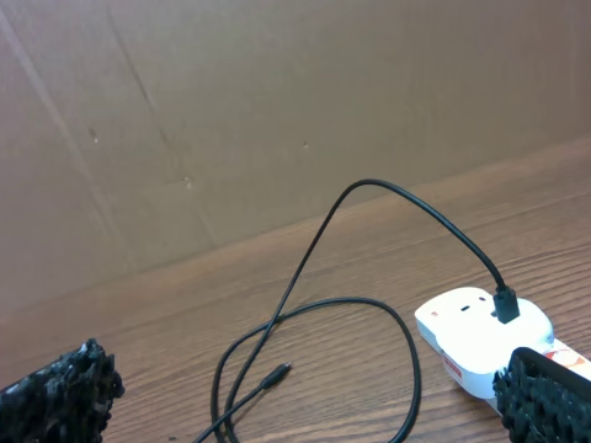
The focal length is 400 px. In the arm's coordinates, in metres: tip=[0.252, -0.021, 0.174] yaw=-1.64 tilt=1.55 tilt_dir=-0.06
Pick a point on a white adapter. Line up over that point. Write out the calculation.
White adapter: at (474, 342)
Where the gripper would land: below the picture
Gap right in the picture ~ 0.064 m
Gap up in the picture ~ 0.130 m
Picture right, in the arm's axes = (cos(yaw), sin(yaw)) = (cos(-1.64), sin(-1.64)) = (-0.069, -0.998)
Picture up, in the arm's axes = (-sin(yaw), cos(yaw)) = (0.998, -0.069)
Move = gap right * picture right + gap up * picture up = 0.064 * (-0.069, -0.998) + 0.130 * (0.998, -0.069) = (0.125, -0.073) m
Goal = tip + move = (0.252, -0.021) + (0.125, -0.073) = (0.377, -0.094) m
Length of the move = sqrt(0.125**2 + (-0.073)**2) = 0.145 m
Already lined up (within 0.02 m)? 0.145 >= 0.02, so no
